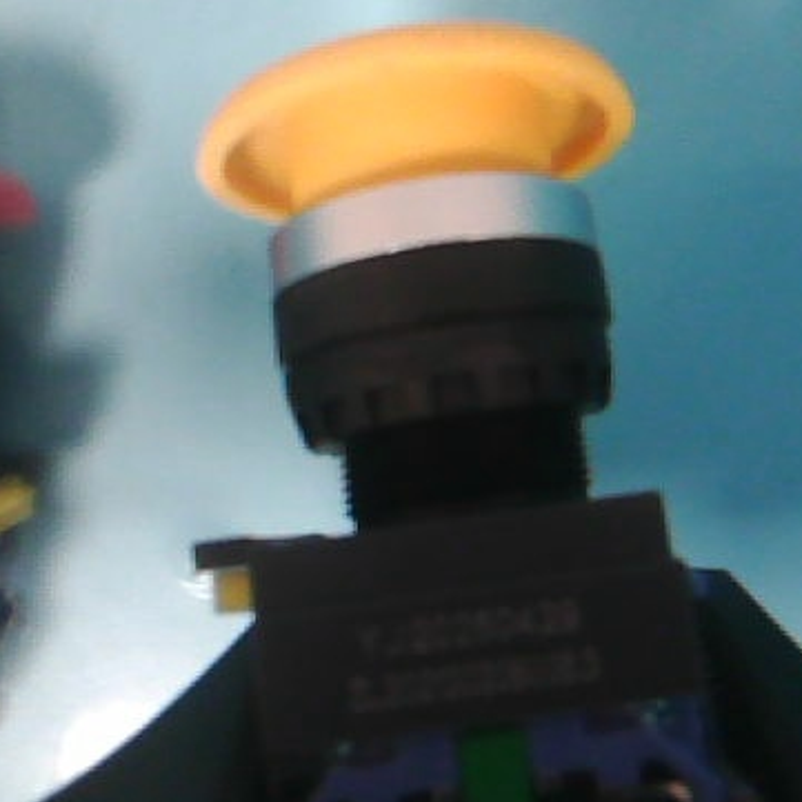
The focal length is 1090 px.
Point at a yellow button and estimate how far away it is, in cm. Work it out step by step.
Position in the image: (443, 98)
Opposite edges: (203, 143), (623, 82)
Apparent size = √((623 − 203)² + (143 − 82)²) = 424 px
Actual size ≈ 4.0 cm
Distance from the camera = focal length × actual size / apparent size = 1090 × 4.0 / 424 = 10.3 cm
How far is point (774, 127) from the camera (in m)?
0.173
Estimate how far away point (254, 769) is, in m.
0.078
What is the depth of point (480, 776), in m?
0.084
